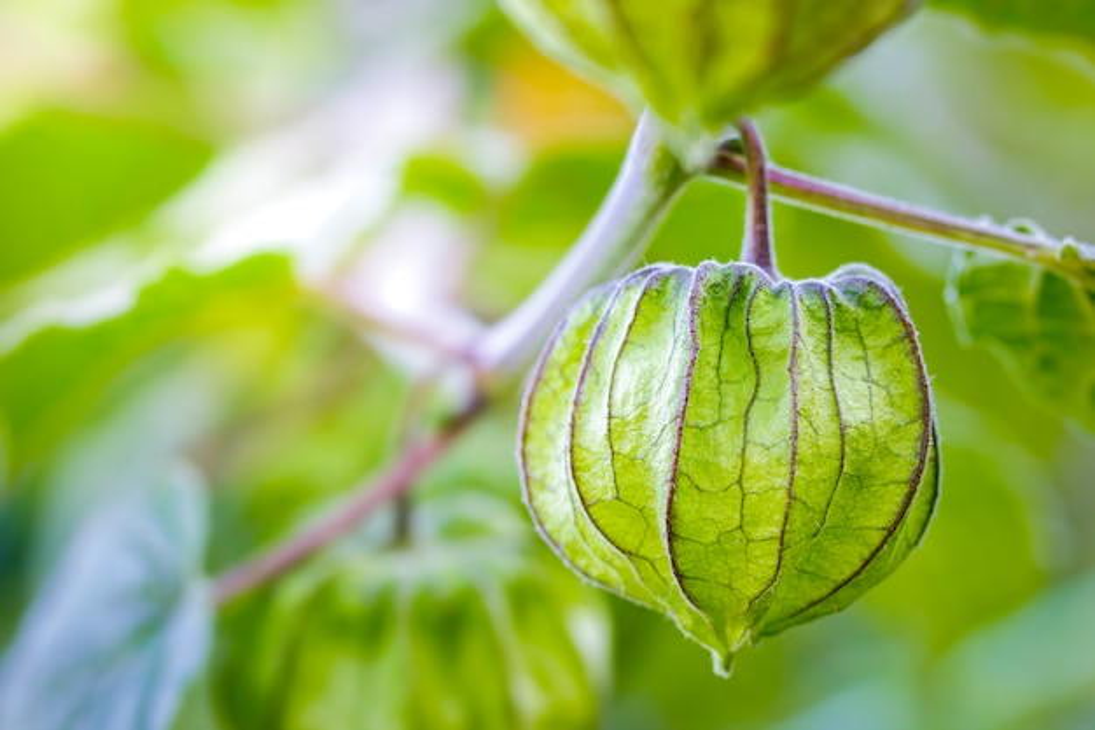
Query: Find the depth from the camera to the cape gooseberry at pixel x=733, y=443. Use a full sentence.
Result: The cape gooseberry at pixel x=733, y=443 sits 16.7 cm from the camera.
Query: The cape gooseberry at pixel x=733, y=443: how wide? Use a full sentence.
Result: To grasp the cape gooseberry at pixel x=733, y=443, the gripper must open about 3.2 cm.
